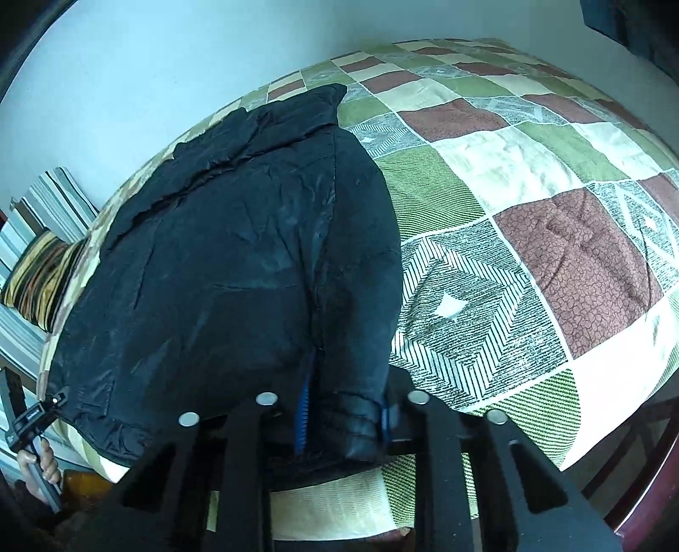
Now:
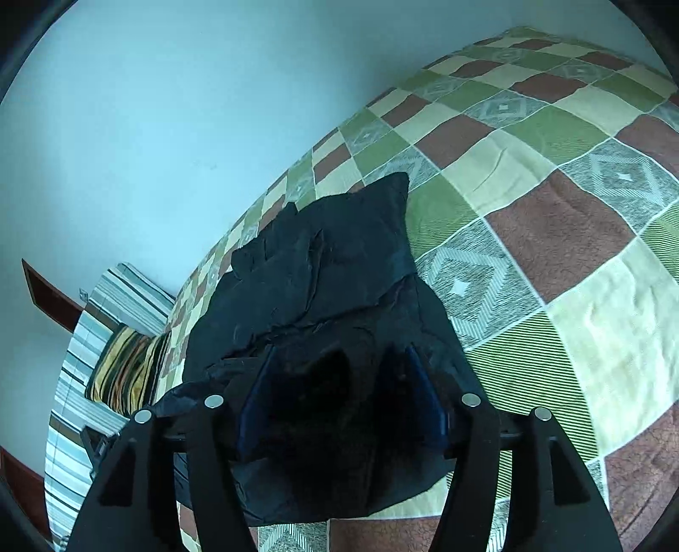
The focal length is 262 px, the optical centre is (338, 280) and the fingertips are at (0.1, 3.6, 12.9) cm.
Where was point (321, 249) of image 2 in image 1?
[266, 120]
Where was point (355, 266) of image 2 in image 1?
[292, 120]
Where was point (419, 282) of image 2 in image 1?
[337, 129]
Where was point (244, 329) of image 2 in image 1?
[181, 175]
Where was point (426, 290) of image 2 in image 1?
[342, 131]
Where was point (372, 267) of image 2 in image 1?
[305, 117]
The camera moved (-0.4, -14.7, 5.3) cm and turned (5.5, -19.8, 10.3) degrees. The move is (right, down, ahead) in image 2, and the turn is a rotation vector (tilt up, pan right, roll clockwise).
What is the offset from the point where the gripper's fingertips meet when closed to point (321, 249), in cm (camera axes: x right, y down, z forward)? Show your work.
Match in image 1: (266, 120)
Lens distortion: too large to triangulate
Depth by eye ≈ 29.5 cm
Right of the camera = (x − centre x) × depth ÷ focal length = (321 − 338) × 29.5 ÷ 262 = -1.9 cm
Down from the camera = (y − centre y) × depth ÷ focal length = (249 − 280) × 29.5 ÷ 262 = -3.5 cm
Offset = (right, down, depth) − fingertips = (-1.9, -3.5, 29.5) − (0.1, 3.6, 12.9) = (-2.0, -7.1, 16.6) cm
Between the fingers? no
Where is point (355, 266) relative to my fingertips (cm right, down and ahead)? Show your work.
Match in image 1: (292, 120)
Lens distortion: too large to triangulate
Depth by eye ≈ 24.1 cm
Right of the camera = (x − centre x) × depth ÷ focal length = (355 − 338) × 24.1 ÷ 262 = 1.6 cm
Down from the camera = (y − centre y) × depth ÷ focal length = (266 − 280) × 24.1 ÷ 262 = -1.3 cm
Offset = (right, down, depth) − fingertips = (1.6, -1.3, 24.1) − (0.1, 3.6, 12.9) = (1.5, -4.9, 11.2) cm
Between the fingers? no
